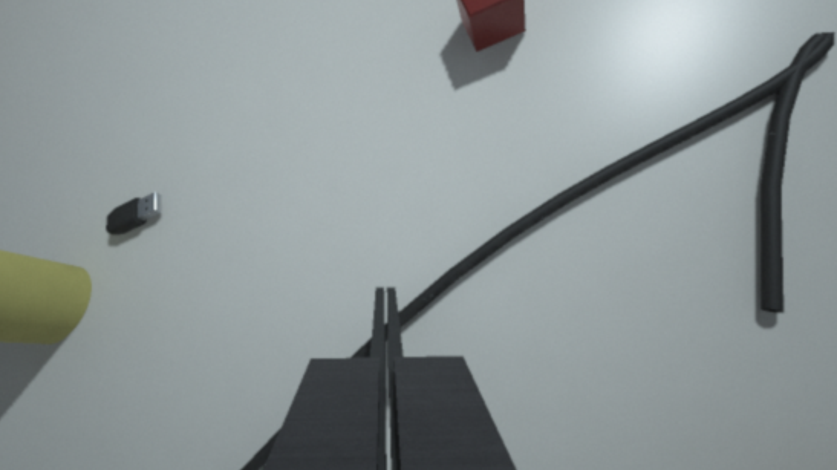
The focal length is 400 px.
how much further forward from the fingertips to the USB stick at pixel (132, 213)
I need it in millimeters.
74 mm
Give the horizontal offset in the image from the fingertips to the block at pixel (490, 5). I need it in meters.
right by 0.045 m
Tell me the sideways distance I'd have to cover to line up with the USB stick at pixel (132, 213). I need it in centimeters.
left by 13.8 cm
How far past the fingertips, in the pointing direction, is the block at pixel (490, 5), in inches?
1.0 in
